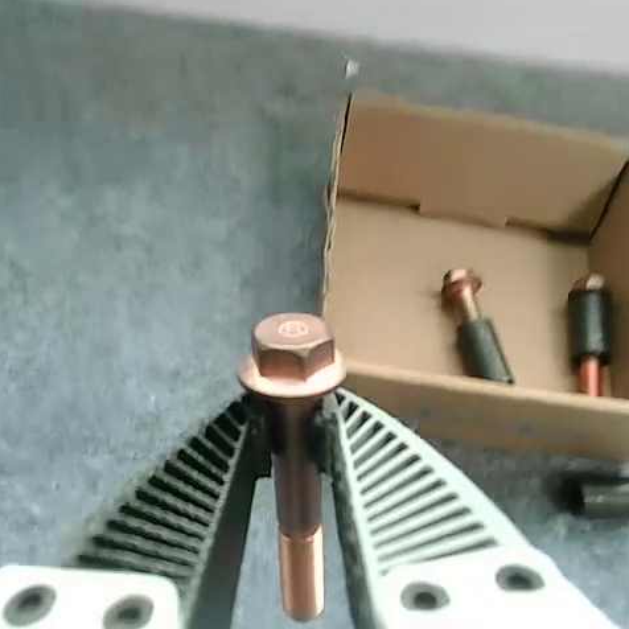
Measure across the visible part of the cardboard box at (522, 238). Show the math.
Actual size ≈ 16.1 cm
Edges: (499, 445), (536, 125)
Size in the image = √((536 − 499)² + (445 − 125)²) = 322 px
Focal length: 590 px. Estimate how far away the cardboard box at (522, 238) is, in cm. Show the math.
Depth = focal length × actual size / size in the image = 590 × 16.1 / 322 = 29.5 cm
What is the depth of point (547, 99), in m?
0.407
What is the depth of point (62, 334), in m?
0.271
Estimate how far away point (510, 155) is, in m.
0.310
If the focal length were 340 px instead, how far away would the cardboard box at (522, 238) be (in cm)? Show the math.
Depth = focal length × actual size / size in the image = 340 × 16.1 / 322 = 17.0 cm
